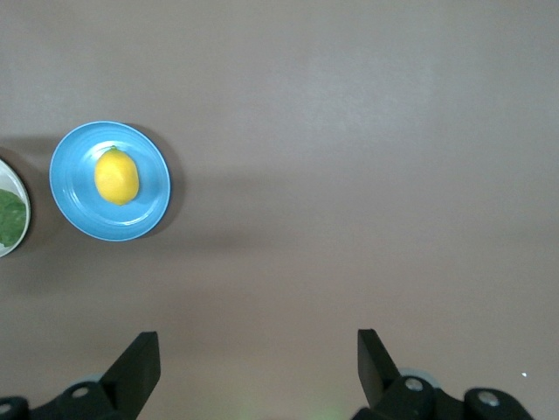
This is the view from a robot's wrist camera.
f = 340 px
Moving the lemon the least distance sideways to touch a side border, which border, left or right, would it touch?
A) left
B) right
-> A) left
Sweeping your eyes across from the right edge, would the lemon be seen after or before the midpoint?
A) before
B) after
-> B) after
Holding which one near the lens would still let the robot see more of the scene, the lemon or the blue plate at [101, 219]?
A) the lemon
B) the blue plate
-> A) the lemon
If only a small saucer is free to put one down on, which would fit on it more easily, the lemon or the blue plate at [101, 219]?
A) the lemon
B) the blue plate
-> A) the lemon
